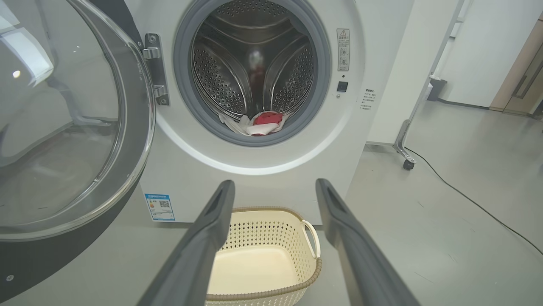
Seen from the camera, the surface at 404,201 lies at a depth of 91 centimeters.
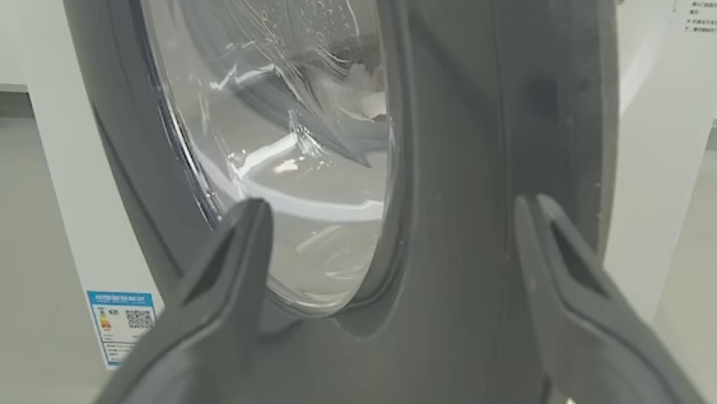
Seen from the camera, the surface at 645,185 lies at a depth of 54 centimeters.
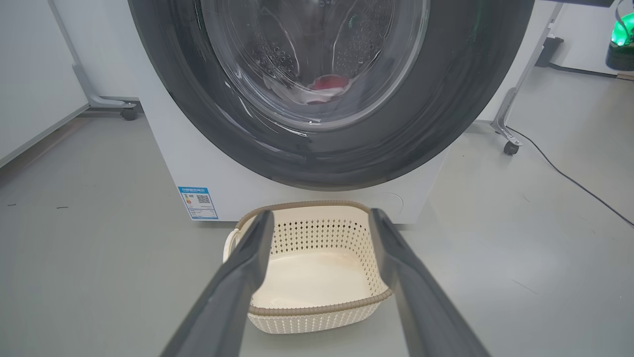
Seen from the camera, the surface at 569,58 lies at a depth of 254 centimeters.
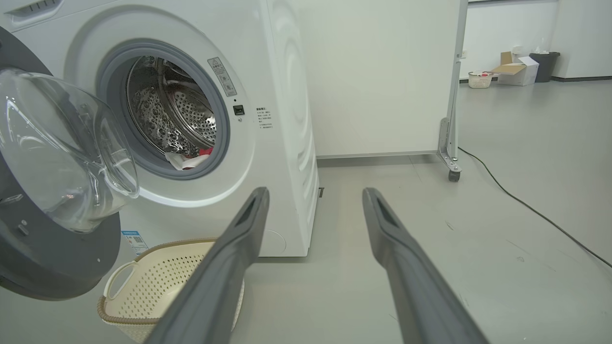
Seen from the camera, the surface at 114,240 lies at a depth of 45 centimeters.
